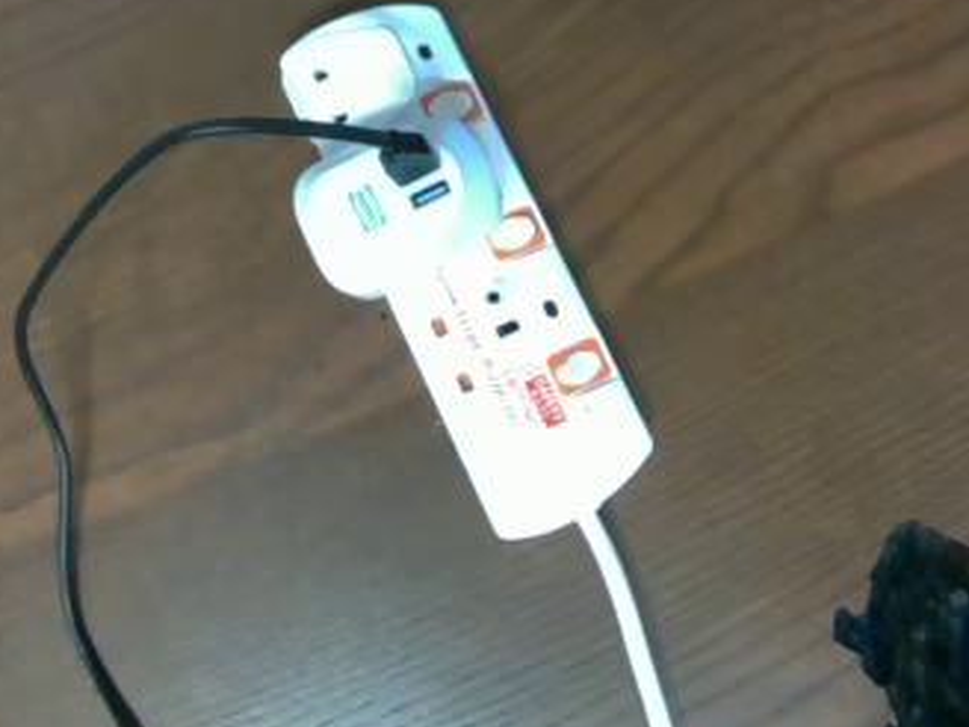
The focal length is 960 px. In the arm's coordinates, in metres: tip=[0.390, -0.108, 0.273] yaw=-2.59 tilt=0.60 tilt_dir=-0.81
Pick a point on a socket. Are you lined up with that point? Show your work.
Socket: at (521, 370)
Spot straight below the gripper: (454, 500)
Error right in the image ≈ 0.026 m
Error up in the image ≈ 0.048 m
Image right, in the arm's axes = (cos(yaw), sin(yaw)) = (cos(-2.59), sin(-2.59)) = (-0.852, -0.524)
Image up, in the arm's axes = (-sin(yaw), cos(yaw)) = (0.524, -0.852)
Move = error right × image right + error up × image up = 0.026 × (-0.852, -0.524) + 0.048 × (0.524, -0.852) = (0.003, -0.055) m
New position = tip + move = (0.390, -0.108) + (0.003, -0.055) = (0.393, -0.163) m
Distance to move = √(0.003² + (-0.055)²) = 0.055 m
Lined up (within 0.02 m)? 0.055 ≥ 0.02, so no
